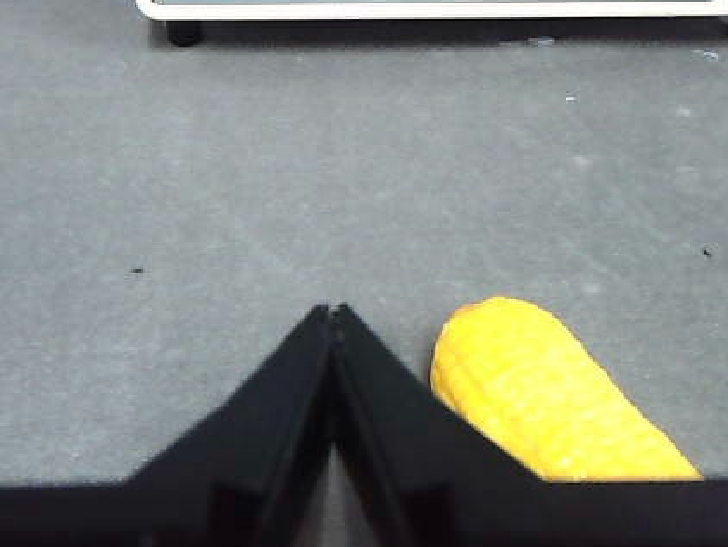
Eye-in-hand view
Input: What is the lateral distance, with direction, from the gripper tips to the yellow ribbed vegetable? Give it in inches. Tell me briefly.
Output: Looks like 1.9 inches to the right.
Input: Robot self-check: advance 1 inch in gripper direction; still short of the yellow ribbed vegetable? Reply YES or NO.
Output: YES.
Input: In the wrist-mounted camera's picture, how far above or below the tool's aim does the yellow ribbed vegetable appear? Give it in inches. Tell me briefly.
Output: 2.0 inches down.
